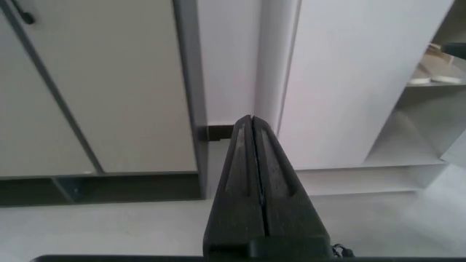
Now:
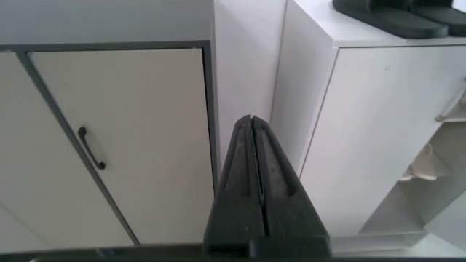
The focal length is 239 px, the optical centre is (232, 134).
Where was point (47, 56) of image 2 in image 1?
out of view
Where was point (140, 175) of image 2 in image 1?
[84, 41]
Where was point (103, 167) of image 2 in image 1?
[30, 22]
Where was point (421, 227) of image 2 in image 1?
[438, 157]
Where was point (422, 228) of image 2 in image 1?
[439, 159]
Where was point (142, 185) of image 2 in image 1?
[90, 63]
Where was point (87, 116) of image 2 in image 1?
out of view
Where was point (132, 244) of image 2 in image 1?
[94, 171]
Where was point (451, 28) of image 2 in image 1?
out of view
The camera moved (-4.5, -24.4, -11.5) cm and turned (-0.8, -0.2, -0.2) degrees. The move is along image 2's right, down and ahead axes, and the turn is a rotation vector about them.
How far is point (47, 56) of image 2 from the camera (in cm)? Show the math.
Same point in image 1: out of view, so can't triangulate
Depth by eye ≈ 33.2 cm
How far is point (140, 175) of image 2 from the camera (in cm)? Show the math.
Same point in image 1: (84, 41)
Lens distortion: small
With the camera's turn undone = (84, 41) rotated by (0.8, 0.2, 0.2) degrees = (85, 37)
Parallax in y = 37 - 175 = -138 px
Pixels from centre = 37 - 134 = -97 px
Depth = (focal length · move down - pixels from centre · move ahead) / parallax = (239 · (-24.4) - (-97) · (-11.5)) / (-138) = (-5831.6 - 1115.5) / (-138) = -6947.1 / (-138) = 50.3 cm
